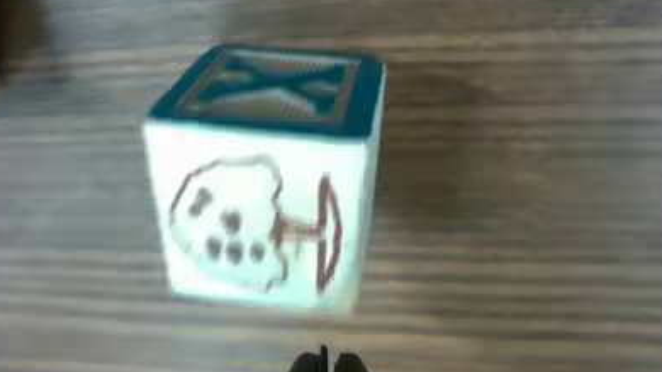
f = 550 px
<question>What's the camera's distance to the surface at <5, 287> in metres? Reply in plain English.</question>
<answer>0.138m or so.</answer>
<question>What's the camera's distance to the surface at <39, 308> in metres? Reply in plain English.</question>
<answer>0.141m or so.</answer>
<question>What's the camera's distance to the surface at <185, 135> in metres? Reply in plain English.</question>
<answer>0.069m or so.</answer>
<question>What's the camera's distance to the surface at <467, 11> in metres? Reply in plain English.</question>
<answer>0.084m or so.</answer>
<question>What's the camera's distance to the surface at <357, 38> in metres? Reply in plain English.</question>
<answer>0.089m or so.</answer>
